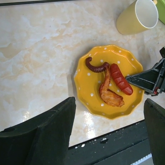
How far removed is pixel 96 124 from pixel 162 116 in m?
0.345

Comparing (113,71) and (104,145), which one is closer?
(113,71)

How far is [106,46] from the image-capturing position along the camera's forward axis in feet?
1.343

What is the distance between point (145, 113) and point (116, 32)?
0.371 metres

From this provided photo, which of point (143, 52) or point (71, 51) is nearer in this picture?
point (71, 51)

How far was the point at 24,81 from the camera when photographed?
36.2 cm

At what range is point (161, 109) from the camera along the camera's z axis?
102 mm

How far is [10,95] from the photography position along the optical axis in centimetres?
35.2

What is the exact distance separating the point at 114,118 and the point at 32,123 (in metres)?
0.334

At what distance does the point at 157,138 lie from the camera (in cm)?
10.0

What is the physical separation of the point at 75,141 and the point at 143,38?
1.264 ft

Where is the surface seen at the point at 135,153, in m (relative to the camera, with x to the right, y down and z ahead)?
(0.164, 0.220, 0.462)

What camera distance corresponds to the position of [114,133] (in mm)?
442

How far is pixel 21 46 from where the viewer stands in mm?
362

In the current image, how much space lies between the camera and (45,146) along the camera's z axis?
3.34 inches

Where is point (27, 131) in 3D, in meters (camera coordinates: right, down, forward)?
(-0.025, 0.022, 0.075)

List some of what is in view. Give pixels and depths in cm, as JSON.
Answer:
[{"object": "red sausage", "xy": [120, 79], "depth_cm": 38.7}]
